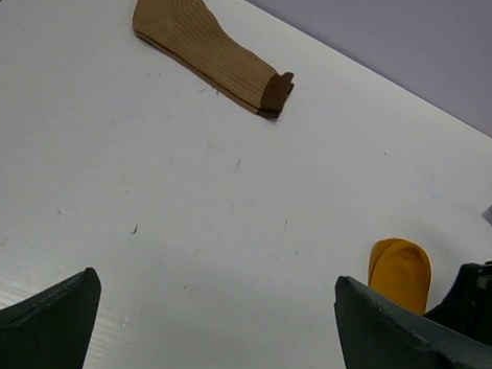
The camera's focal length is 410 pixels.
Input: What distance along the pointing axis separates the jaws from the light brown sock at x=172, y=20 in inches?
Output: 16.4 inches
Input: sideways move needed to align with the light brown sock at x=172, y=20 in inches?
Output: Left: 2.8 inches
